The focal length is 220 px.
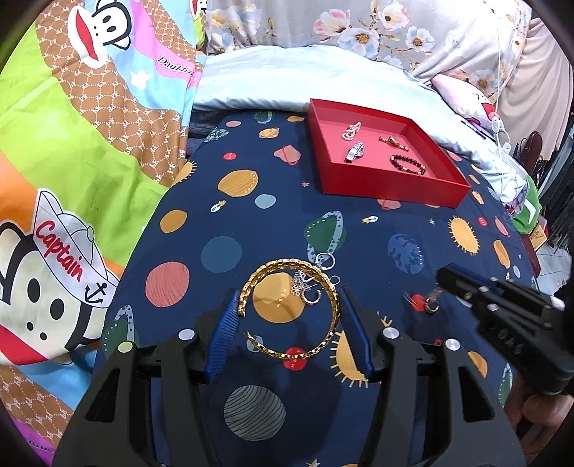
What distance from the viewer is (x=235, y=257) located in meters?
0.209

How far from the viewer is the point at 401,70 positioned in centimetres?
85.0

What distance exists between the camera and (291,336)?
0.168m

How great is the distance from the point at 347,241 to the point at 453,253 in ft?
0.519

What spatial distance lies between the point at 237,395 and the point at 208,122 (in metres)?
0.526

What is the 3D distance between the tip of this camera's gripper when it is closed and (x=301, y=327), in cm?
6.3

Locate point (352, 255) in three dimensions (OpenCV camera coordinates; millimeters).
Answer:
(67, 23, 221)

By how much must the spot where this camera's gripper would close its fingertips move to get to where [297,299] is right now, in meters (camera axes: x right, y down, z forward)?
(0.009, 0.024, 0.058)

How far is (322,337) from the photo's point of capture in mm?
169

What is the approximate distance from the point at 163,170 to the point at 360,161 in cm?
32.4

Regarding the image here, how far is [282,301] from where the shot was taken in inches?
7.34

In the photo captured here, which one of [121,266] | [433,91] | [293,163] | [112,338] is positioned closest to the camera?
[112,338]

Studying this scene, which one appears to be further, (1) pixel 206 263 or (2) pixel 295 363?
(1) pixel 206 263

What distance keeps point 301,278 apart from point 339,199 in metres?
0.119

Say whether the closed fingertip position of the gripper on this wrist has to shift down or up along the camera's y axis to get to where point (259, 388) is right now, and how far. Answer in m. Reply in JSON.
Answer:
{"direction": "down", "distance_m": 0.085}

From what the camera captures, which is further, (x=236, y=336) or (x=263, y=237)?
(x=263, y=237)

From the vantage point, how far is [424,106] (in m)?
0.579

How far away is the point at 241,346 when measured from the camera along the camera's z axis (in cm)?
15.8

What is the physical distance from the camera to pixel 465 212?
28.7 centimetres

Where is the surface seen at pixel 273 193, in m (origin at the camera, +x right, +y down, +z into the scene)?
(-0.017, -0.049, 0.266)

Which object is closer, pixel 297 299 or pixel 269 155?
pixel 297 299

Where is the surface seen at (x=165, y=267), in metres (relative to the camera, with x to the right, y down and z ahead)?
(-0.120, 0.034, 0.193)

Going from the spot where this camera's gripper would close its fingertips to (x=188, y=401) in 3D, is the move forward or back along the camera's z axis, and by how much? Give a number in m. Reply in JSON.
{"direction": "back", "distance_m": 0.087}

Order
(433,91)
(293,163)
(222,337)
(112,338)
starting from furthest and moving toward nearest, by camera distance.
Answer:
(433,91), (293,163), (112,338), (222,337)

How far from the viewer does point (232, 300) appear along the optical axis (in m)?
0.108

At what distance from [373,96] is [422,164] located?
0.282m

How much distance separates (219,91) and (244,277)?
41.9 centimetres
